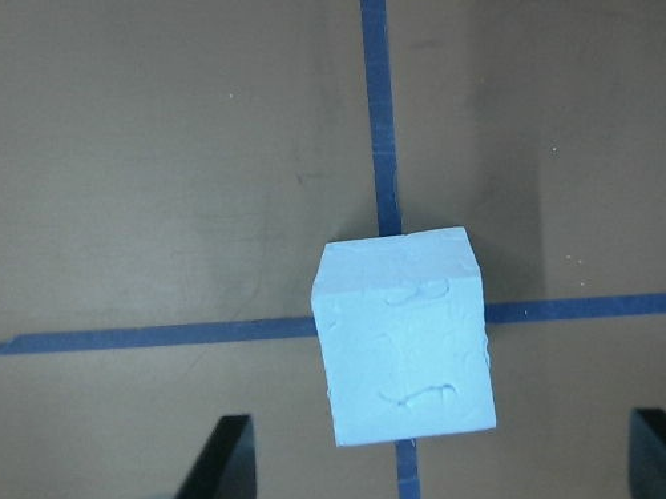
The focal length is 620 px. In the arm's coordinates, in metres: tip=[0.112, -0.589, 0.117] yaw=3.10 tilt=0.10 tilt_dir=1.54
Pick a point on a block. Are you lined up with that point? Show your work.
Block: pixel (399, 298)
Where the gripper would land: (427, 336)
Offset right in the image ≈ -0.010 m
Offset up in the image ≈ 0.015 m
Image right, in the arm's axes = (cos(yaw), sin(yaw)) = (cos(3.10), sin(3.10)) = (-0.999, 0.042)
Image up, in the arm's axes = (-sin(yaw), cos(yaw)) = (-0.042, -0.999)
Move = offset right × image right + offset up × image up = -0.010 × (-0.999, 0.042) + 0.015 × (-0.042, -0.999) = (0.009, -0.015) m
New position = tip + move = (0.112, -0.589) + (0.009, -0.015) = (0.121, -0.604) m
Distance to move = √(0.009² + (-0.015)²) = 0.017 m
Lined up (within 0.02 m)? 0.017 < 0.02, so yes
